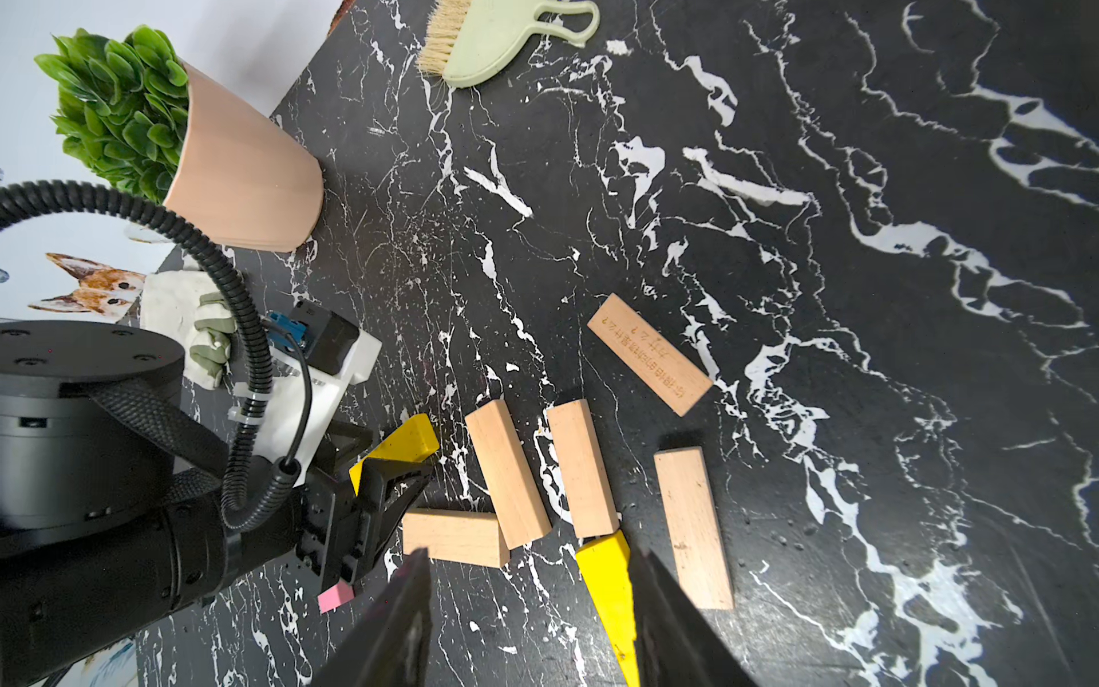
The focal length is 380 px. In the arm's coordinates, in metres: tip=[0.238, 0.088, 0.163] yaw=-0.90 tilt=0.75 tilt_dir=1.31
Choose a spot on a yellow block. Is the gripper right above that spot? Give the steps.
Yellow block: at (601, 556)
Spot straight below the gripper: (657, 472)
Offset right in the image: about -0.034 m
Offset up in the image: about -0.047 m
Image right, in the arm's axes = (cos(yaw), sin(yaw)) = (cos(-0.90), sin(-0.90)) = (0.622, -0.783)
Image up, in the arm's axes = (-sin(yaw), cos(yaw)) = (0.783, 0.622)
Move = offset right * image right + offset up * image up = -0.034 * (0.622, -0.783) + (-0.047) * (0.783, 0.622) = (-0.058, -0.003) m
New position = tip + move = (0.238, 0.088) + (-0.058, -0.003) = (0.180, 0.085) m
Distance to move = sqrt((-0.058)^2 + (-0.003)^2) = 0.058 m
Lined up (within 0.02 m)? 0.058 >= 0.02, so no
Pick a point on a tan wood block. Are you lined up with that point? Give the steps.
Tan wood block: at (661, 366)
Spot straight below the gripper: (657, 472)
Offset right in the image: about 0.005 m
Offset up in the image: about 0.056 m
Image right, in the arm's axes = (cos(yaw), sin(yaw)) = (cos(-0.90), sin(-0.90)) = (0.622, -0.783)
Image up, in the arm's axes = (-sin(yaw), cos(yaw)) = (0.783, 0.622)
Move = offset right * image right + offset up * image up = 0.005 * (0.622, -0.783) + 0.056 * (0.783, 0.622) = (0.047, 0.031) m
New position = tip + move = (0.238, 0.088) + (0.047, 0.031) = (0.285, 0.119) m
Distance to move = sqrt(0.047^2 + 0.031^2) = 0.056 m
Lined up (within 0.02 m)? 0.056 >= 0.02, so no
